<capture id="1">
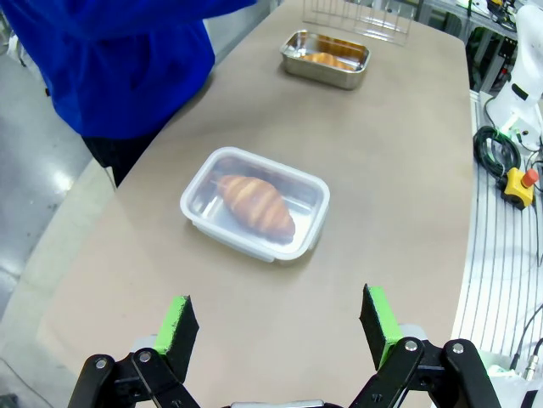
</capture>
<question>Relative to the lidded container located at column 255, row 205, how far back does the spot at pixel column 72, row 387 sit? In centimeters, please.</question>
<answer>61.8 centimeters</answer>
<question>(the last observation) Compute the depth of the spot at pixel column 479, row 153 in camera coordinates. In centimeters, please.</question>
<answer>67.5 centimeters</answer>
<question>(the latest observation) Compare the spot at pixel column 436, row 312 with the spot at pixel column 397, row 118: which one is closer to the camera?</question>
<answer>the spot at pixel column 436, row 312</answer>
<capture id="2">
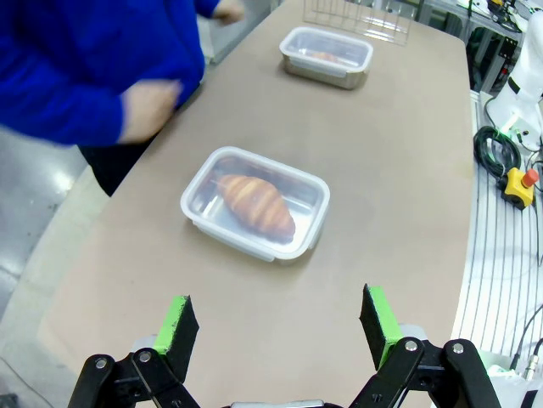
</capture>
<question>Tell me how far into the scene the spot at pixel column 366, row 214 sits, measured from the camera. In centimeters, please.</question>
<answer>47.1 centimeters</answer>
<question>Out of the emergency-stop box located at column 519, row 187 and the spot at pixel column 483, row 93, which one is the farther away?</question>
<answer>the spot at pixel column 483, row 93</answer>
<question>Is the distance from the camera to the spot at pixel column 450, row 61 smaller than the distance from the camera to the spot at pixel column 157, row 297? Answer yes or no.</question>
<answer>no</answer>
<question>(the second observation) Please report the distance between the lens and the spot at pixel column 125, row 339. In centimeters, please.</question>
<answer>38.3 centimeters</answer>
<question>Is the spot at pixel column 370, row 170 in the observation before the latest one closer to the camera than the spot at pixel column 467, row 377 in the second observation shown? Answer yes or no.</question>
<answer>no</answer>
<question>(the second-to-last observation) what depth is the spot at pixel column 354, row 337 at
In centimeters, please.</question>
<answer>38.1 centimeters</answer>
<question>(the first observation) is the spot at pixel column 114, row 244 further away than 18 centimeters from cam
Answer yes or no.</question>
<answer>yes</answer>
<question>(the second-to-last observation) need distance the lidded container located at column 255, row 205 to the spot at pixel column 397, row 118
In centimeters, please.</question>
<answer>35.9 centimeters</answer>
